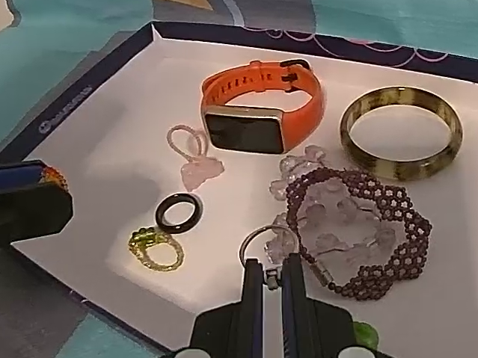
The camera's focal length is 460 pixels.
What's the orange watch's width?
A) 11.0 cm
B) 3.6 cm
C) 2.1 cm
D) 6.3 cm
D
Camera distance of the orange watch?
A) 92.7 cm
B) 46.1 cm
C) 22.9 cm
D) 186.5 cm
C
